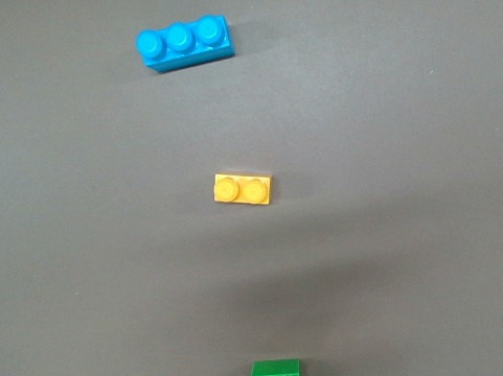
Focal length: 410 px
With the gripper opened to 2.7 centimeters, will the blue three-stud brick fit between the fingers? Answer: nope
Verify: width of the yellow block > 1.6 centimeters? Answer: yep
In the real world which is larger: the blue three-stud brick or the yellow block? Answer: the blue three-stud brick
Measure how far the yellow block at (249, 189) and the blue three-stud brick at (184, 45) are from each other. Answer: 16.2 centimeters
